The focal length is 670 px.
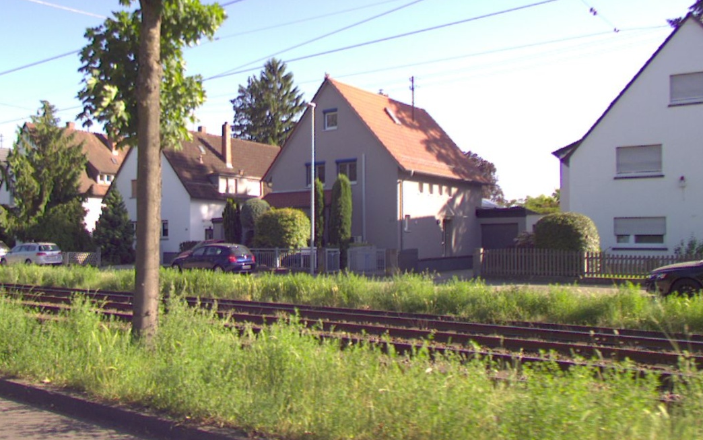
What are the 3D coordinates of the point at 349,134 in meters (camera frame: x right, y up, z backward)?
(-0.19, 4.29, -35.22)

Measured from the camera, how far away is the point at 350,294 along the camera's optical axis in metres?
15.2

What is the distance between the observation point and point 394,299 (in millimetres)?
14627

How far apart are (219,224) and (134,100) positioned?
31.9 meters

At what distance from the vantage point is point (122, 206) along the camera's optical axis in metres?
40.2

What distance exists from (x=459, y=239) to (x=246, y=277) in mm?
23947

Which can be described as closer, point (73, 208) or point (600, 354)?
point (600, 354)

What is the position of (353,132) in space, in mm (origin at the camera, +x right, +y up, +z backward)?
(62, 4368, -35048)

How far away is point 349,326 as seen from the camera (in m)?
12.8

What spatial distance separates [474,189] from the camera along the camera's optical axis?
41.8 meters

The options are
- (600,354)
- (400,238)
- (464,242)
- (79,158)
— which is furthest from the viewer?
(79,158)

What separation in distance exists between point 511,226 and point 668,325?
2986 centimetres

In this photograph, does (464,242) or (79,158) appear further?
(79,158)

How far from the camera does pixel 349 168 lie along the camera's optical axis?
116ft

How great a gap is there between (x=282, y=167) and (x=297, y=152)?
4.09 ft

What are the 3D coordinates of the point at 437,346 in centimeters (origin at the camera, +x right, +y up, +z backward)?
(126, -185, -1050)

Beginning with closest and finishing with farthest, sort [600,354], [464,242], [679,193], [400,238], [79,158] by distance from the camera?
[600,354], [679,193], [400,238], [464,242], [79,158]

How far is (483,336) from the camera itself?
11.9 m

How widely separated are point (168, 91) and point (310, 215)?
840 inches

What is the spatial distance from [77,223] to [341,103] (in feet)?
62.3

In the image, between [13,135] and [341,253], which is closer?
[341,253]

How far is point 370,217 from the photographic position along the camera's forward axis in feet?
113

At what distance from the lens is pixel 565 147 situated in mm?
34012
